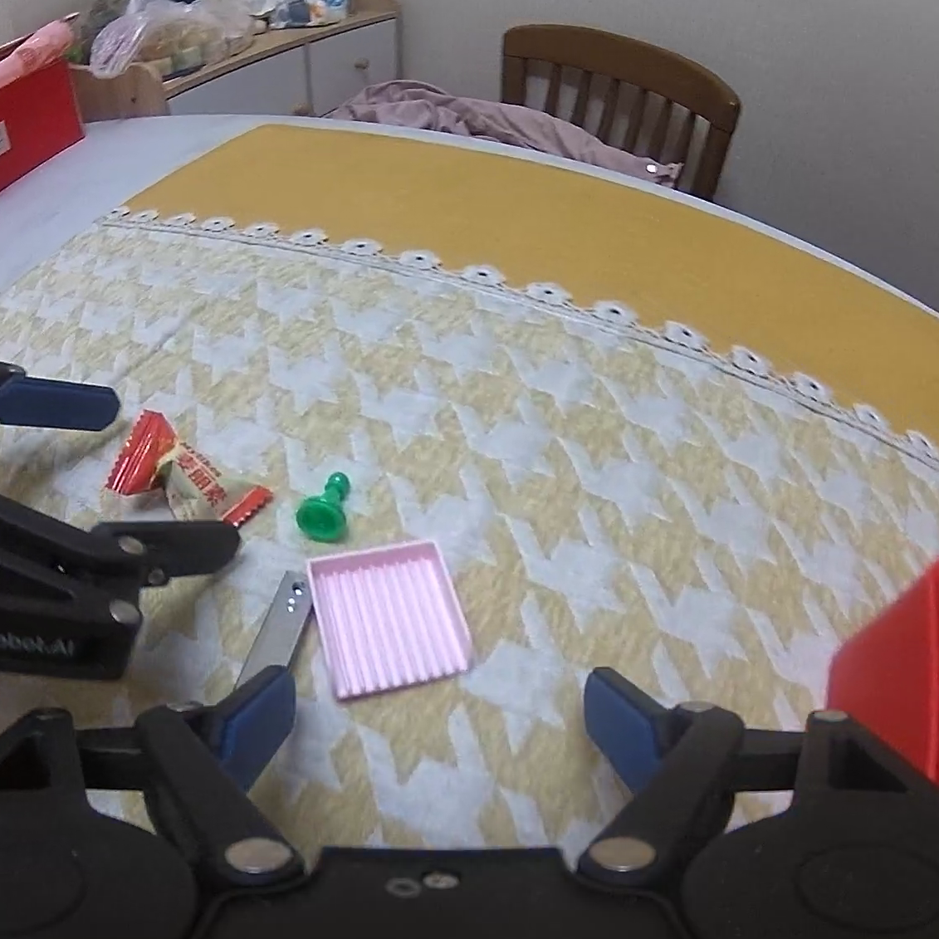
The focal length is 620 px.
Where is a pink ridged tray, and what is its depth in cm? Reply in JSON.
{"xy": [393, 628], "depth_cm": 18.3}
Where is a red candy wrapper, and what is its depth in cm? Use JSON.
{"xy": [154, 459], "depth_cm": 19.7}
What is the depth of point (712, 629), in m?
0.189
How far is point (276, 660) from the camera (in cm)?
17.6
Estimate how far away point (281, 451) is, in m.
0.228
